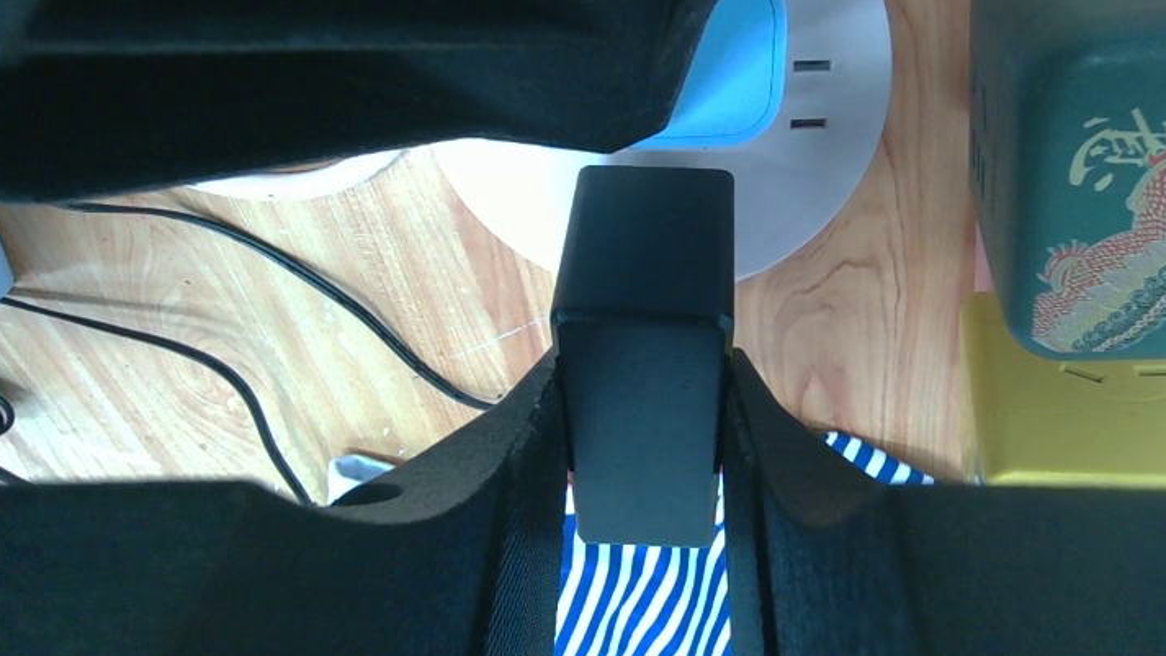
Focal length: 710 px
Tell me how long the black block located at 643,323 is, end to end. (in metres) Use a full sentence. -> At full length, the black block located at 643,323 measures close to 0.077 m.
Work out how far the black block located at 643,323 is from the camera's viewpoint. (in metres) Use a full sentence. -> The range from the camera to the black block located at 643,323 is 0.110 m.
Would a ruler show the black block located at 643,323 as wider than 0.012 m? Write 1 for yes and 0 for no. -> 1
